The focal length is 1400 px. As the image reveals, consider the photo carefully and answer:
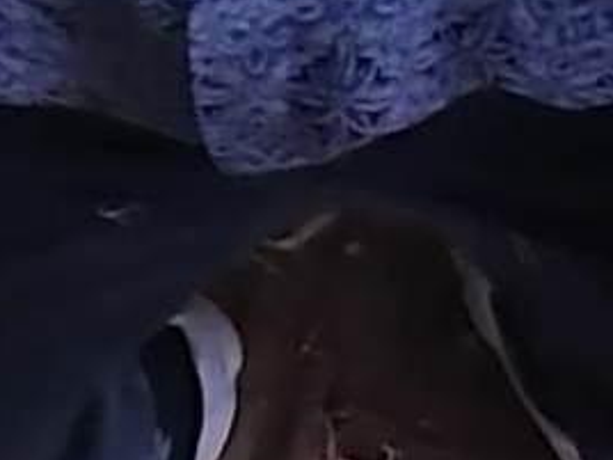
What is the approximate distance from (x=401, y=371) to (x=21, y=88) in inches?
16.82

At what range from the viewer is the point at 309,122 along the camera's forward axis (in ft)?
1.252

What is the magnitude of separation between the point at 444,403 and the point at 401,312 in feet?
0.189

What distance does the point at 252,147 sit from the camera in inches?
15.71

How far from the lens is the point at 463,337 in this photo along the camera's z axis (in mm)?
805

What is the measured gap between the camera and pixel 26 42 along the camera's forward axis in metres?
0.391

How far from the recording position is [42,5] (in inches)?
15.05

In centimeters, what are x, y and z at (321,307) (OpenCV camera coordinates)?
(0.9, 4.3, 78.4)

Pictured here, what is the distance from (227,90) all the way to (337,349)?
41.7cm

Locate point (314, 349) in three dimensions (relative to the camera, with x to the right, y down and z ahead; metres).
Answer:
(0.005, 0.066, 0.781)

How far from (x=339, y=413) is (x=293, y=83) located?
42.0cm

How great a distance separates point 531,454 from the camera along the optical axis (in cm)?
79.4

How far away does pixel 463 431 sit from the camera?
794mm

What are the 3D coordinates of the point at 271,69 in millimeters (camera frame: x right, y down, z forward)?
(-9, -42, 372)

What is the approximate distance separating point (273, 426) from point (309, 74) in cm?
43.5

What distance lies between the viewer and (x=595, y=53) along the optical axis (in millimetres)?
369

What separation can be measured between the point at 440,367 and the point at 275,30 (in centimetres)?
46.4

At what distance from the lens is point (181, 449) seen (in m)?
0.702
